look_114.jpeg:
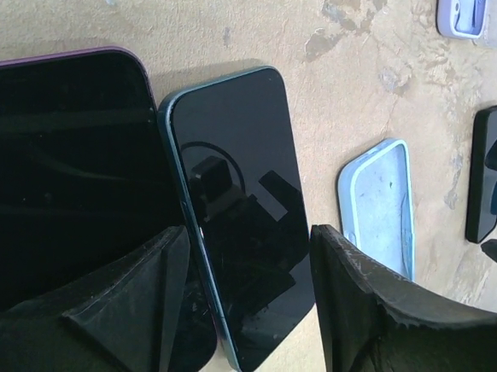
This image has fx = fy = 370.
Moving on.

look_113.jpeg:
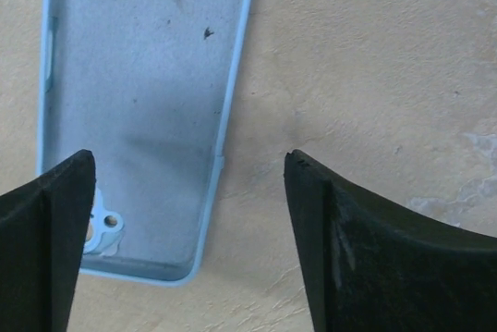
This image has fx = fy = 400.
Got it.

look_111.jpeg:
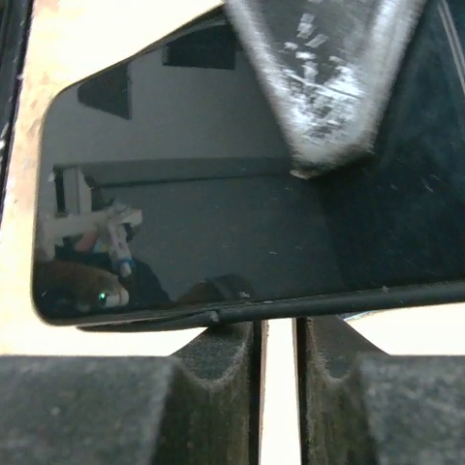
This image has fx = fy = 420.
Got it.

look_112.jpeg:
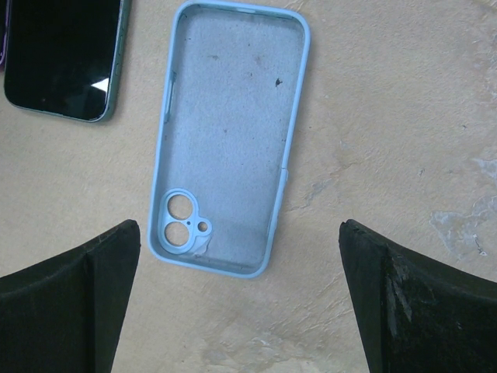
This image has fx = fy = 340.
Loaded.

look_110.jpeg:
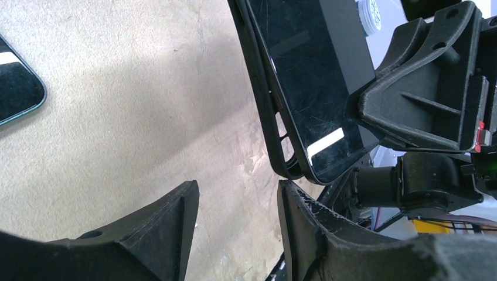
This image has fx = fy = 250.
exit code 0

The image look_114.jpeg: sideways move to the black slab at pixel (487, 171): 24.2cm right
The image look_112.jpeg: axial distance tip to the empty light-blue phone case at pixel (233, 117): 7.5cm
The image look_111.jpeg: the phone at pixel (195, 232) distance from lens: 9.5cm
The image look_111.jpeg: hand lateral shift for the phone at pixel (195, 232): 1.9cm left
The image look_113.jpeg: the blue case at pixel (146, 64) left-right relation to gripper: left
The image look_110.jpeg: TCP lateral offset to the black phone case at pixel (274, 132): 1.8cm right
